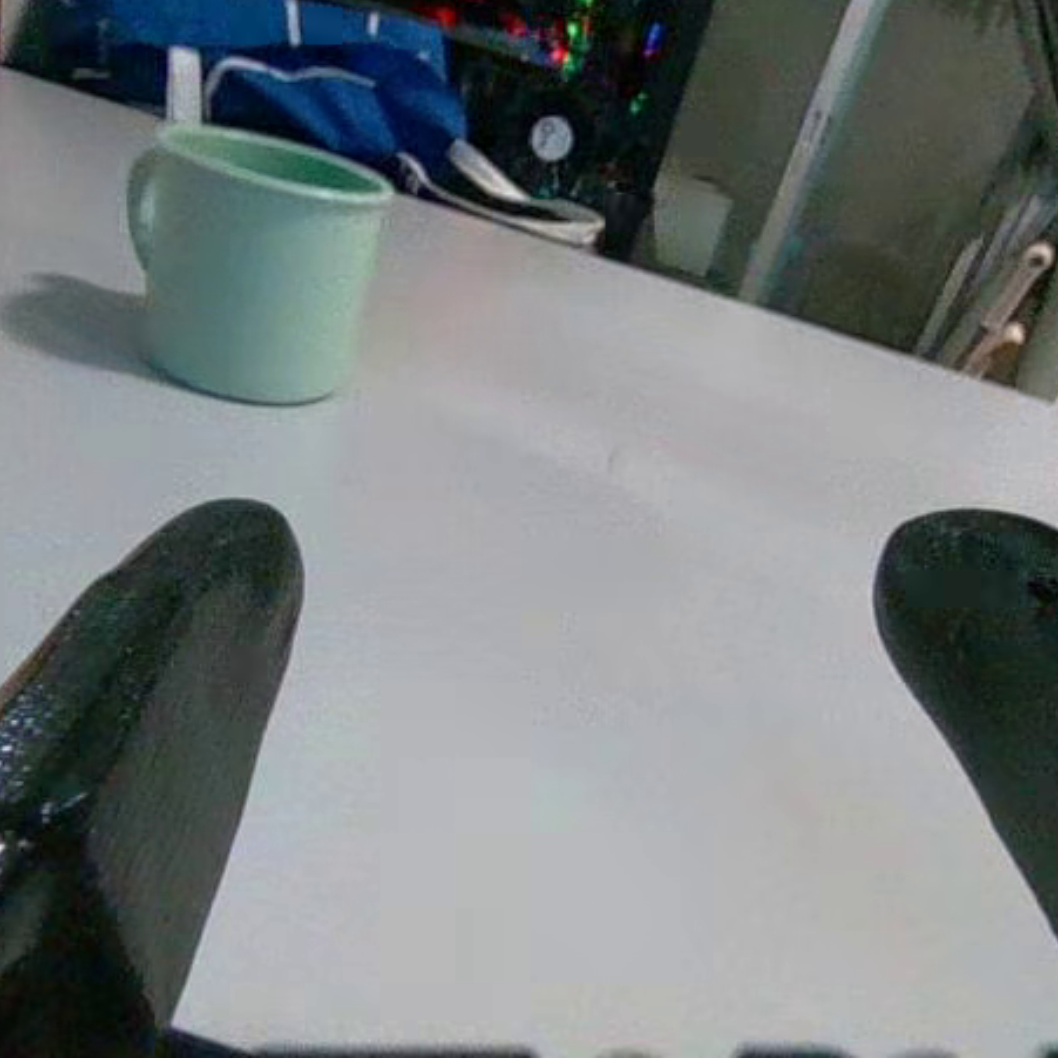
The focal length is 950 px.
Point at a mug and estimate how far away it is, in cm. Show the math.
Position in the image: (252, 226)
Endpoints: (132, 241), (365, 292)
Size in pixels = sqrt((365 - 132)^2 + (292 - 241)^2) = 239 px
True size ≈ 8.4 cm
Distance = focal length * true size / size in pixels = 950 * 8.4 / 239 = 33.4 cm
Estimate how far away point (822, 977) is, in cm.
18.0
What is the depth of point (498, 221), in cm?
83.6
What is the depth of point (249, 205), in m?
0.303
